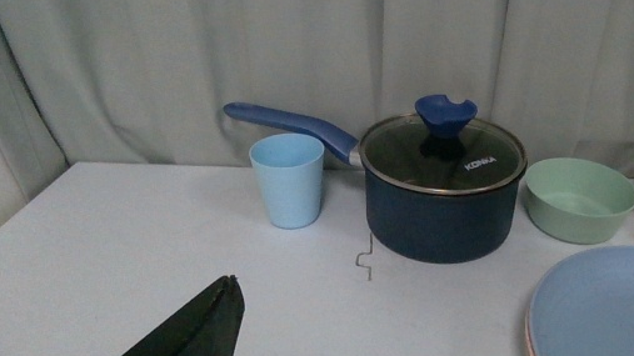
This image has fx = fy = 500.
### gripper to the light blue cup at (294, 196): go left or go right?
Easy: left.

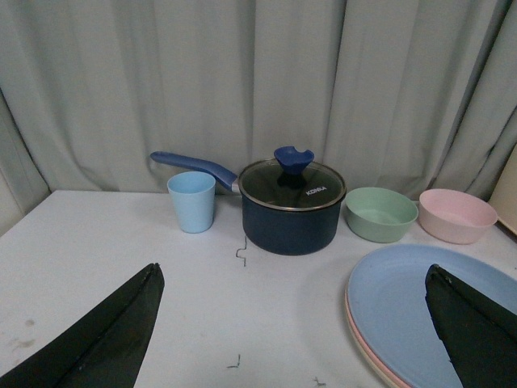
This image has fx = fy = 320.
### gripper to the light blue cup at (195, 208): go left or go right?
Easy: left.

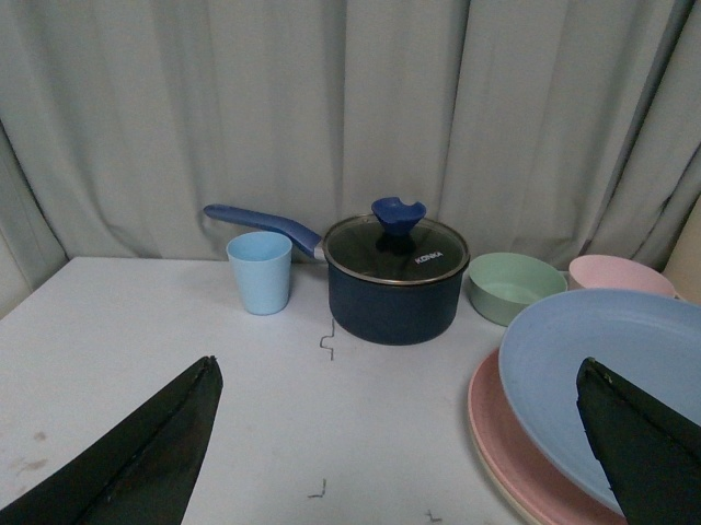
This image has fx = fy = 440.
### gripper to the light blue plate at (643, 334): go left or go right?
Easy: right.

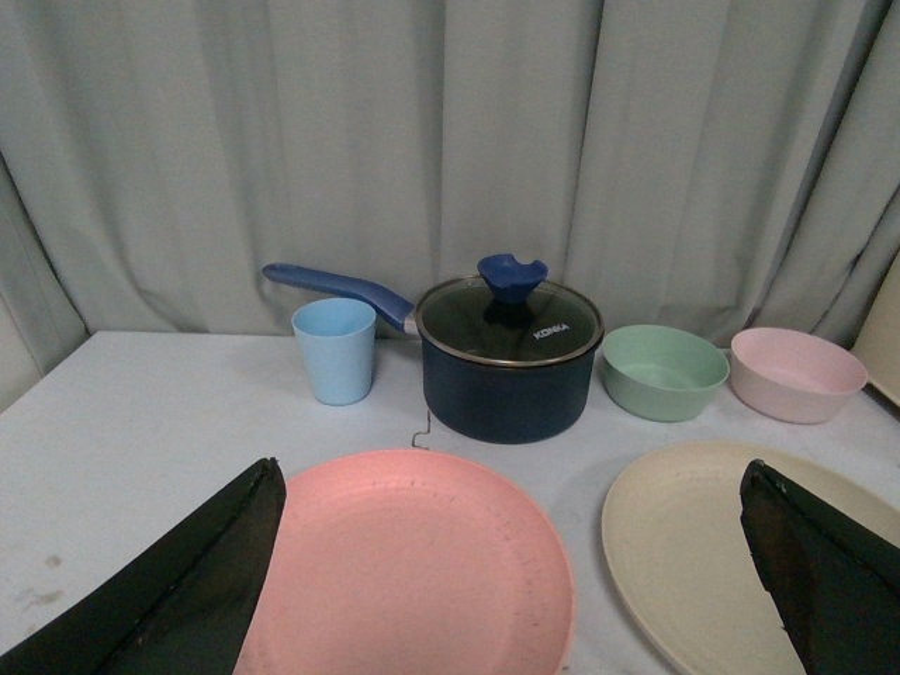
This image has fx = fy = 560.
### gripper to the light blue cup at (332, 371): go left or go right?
Easy: left.

